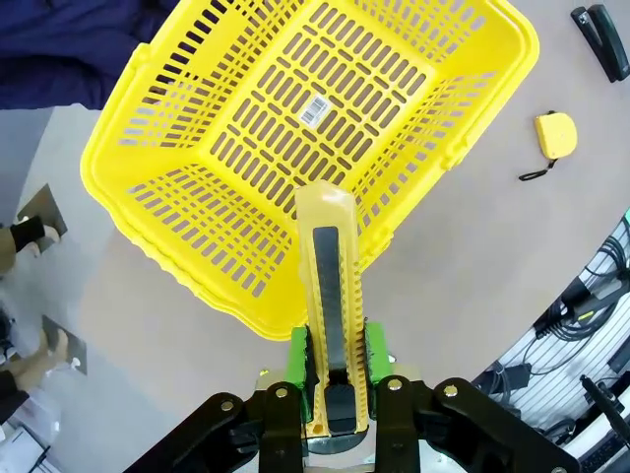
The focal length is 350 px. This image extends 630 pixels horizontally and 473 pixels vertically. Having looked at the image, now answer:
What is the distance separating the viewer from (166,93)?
30.6 cm

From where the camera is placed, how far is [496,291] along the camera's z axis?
475 mm

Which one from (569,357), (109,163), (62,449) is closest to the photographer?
(109,163)

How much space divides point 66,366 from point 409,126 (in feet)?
7.935

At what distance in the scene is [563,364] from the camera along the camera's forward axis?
66.1 centimetres

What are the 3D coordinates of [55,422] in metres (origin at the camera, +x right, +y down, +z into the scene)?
(-1.980, 1.281, 1.921)

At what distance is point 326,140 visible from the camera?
43.0 centimetres

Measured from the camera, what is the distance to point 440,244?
463 mm

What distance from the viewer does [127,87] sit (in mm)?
256

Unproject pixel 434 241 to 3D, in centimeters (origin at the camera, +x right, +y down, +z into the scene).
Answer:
(15.6, -1.3, 46.2)

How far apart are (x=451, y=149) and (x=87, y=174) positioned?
317 mm

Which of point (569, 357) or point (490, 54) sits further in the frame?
point (569, 357)

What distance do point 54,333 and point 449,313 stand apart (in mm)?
2256

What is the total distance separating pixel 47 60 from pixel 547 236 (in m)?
0.781

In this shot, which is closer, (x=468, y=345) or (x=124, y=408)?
(x=468, y=345)

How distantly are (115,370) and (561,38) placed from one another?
7.458ft

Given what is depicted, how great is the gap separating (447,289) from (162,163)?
1.342 ft

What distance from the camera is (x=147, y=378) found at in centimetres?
59.1

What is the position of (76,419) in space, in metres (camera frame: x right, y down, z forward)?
(-1.785, 1.231, 1.973)

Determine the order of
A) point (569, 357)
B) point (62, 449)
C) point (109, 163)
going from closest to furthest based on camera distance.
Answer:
point (109, 163) → point (569, 357) → point (62, 449)

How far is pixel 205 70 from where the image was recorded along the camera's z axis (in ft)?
1.075

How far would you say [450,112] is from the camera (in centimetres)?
28.5

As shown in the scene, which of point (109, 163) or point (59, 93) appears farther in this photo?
point (59, 93)
